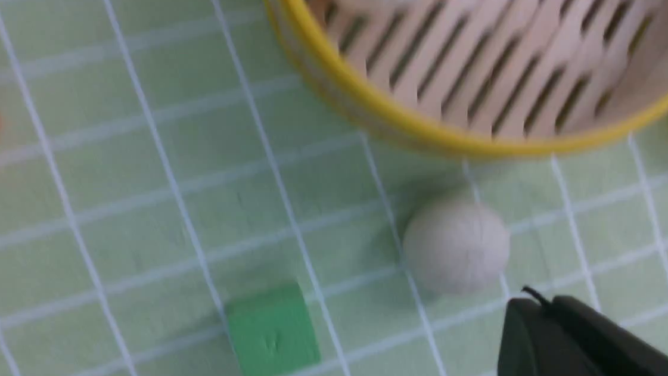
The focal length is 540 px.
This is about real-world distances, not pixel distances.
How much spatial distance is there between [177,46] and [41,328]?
0.147 m

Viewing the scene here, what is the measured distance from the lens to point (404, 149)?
27.8cm

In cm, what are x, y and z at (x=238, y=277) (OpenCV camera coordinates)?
(-4.7, 4.4, 26.4)

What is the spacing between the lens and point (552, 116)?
0.261 m

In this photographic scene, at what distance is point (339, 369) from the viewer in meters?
0.274

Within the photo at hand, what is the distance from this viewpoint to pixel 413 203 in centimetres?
27.9

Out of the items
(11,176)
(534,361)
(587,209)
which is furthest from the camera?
(587,209)

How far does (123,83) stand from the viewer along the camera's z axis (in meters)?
0.257

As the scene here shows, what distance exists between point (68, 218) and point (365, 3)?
0.545 ft

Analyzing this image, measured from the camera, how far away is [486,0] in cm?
26.0

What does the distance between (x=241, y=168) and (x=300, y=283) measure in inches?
2.53

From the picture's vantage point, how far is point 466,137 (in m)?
0.215

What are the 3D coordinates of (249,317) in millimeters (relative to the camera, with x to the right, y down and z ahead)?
(-37, 57, 233)

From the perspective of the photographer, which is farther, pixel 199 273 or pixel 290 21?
pixel 199 273

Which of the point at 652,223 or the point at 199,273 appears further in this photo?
the point at 652,223

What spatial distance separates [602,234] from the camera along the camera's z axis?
29.7 centimetres

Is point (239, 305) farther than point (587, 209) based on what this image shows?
No

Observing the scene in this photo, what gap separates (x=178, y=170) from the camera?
260 mm

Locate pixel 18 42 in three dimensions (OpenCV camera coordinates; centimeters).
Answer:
(-14.5, -6.7, 25.1)

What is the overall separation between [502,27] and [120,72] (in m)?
0.183

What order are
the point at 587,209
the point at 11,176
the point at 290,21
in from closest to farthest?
the point at 290,21 < the point at 11,176 < the point at 587,209

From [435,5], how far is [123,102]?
6.07 inches

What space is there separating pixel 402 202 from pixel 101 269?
0.150 meters
